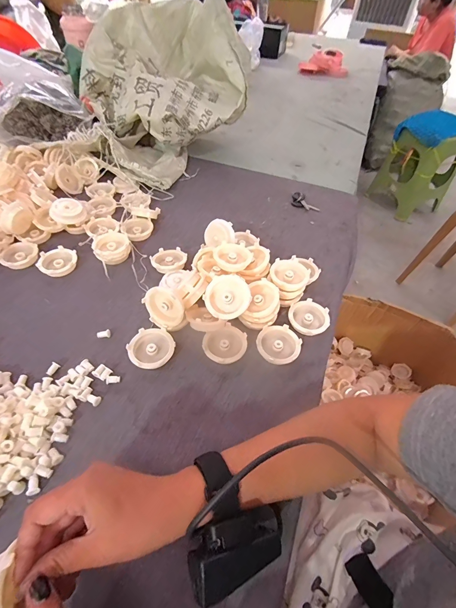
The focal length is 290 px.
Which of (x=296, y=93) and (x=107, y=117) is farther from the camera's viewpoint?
(x=296, y=93)

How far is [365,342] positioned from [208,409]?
846 mm

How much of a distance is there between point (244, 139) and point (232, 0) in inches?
65.15

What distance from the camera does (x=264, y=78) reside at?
4.017ft

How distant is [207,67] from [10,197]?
1.642 ft

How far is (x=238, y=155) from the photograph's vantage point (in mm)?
840

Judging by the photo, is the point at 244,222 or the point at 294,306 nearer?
the point at 294,306

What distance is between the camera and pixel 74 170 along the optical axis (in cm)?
61.3

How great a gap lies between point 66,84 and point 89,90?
10.32 inches

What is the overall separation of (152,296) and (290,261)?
21.7 cm

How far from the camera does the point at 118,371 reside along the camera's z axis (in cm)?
37.0

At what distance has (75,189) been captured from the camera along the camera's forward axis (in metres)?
0.623

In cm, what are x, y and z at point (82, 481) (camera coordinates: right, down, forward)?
(-10.7, 13.1, 21.6)

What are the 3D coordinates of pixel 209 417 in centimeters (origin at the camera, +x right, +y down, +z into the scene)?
(-2.2, 13.3, 34.1)

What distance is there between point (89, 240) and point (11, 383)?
0.244 meters

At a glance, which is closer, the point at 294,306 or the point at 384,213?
the point at 294,306

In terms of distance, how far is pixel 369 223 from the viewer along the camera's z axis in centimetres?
171.0

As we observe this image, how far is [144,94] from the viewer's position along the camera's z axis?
59.6cm

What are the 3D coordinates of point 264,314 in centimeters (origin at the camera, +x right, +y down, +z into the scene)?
(4.9, 1.5, 39.9)

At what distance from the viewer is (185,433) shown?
0.326 meters

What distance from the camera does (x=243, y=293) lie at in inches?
15.21

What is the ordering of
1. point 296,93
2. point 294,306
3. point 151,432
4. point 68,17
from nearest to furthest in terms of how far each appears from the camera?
point 151,432
point 294,306
point 68,17
point 296,93

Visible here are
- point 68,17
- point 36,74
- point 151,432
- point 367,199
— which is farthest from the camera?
point 367,199
